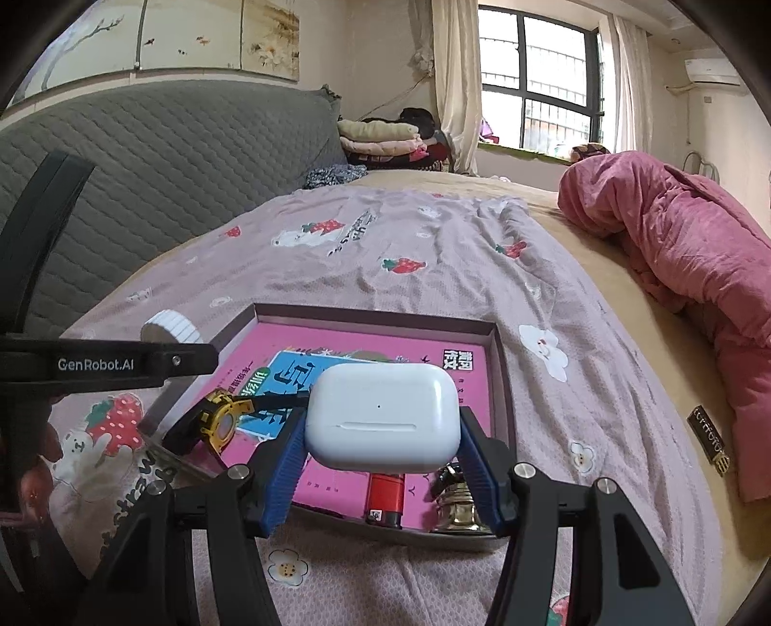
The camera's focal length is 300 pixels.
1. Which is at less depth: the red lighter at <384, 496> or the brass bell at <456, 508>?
brass bell
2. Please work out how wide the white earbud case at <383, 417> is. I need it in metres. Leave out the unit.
0.056
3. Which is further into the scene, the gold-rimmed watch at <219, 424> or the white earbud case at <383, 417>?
gold-rimmed watch
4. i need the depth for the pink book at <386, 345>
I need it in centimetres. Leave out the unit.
32.6
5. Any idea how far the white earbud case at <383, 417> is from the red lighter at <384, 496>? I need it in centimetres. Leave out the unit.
10.6
